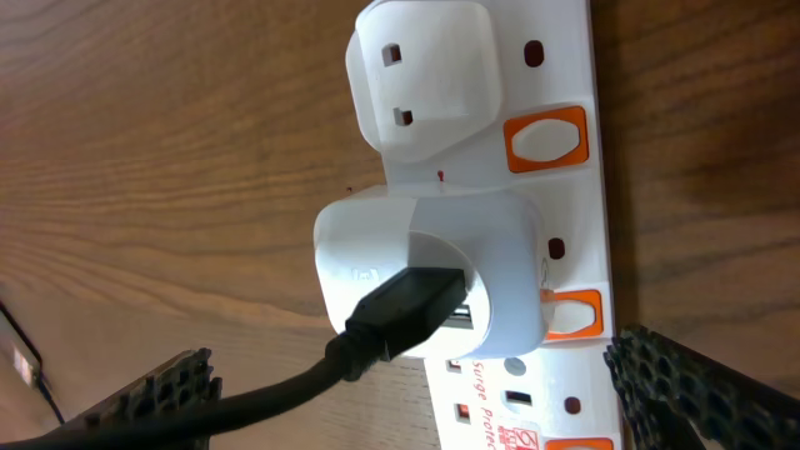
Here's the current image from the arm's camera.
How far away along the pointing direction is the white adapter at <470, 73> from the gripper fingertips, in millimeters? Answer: 45 millimeters
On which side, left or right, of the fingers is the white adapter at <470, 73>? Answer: right
